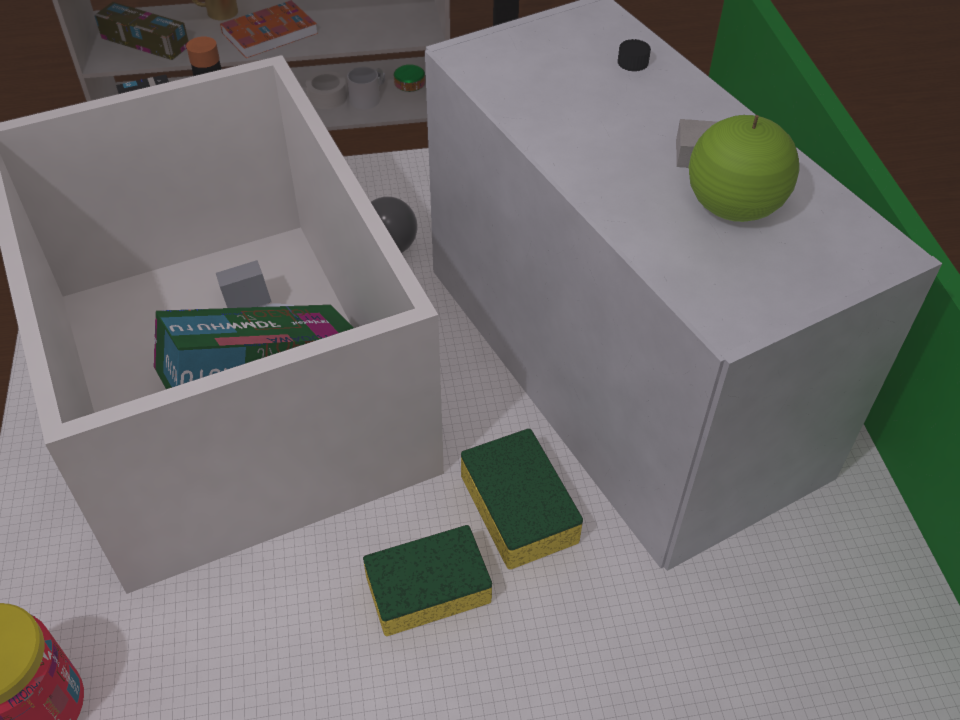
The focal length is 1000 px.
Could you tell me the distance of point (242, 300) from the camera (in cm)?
104.8

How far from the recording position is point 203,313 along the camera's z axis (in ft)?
3.07

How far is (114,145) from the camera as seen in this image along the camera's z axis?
3.272ft

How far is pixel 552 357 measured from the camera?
925 millimetres

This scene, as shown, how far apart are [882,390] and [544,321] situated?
1.090ft

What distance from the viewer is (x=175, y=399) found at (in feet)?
2.39

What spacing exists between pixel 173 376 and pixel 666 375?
1.405 feet

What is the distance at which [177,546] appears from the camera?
85.3 cm

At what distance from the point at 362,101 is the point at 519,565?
199.2cm

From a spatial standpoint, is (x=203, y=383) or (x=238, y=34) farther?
(x=238, y=34)

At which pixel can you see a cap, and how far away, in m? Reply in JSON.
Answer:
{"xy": [634, 55], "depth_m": 0.889}

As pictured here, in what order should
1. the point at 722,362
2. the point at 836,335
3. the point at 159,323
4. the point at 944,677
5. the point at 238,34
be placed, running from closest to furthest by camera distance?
the point at 722,362
the point at 836,335
the point at 944,677
the point at 159,323
the point at 238,34

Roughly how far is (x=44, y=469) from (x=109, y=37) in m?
1.84

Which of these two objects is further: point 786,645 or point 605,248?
point 786,645

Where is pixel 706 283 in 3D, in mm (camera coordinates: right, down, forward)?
(164, -55, 725)

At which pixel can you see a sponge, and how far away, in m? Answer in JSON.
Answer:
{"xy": [427, 580], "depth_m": 0.842}

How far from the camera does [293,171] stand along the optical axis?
3.605ft

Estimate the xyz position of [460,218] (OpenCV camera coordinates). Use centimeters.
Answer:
(-1.9, -14.1, 99.8)

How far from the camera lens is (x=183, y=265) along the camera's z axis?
3.713 ft
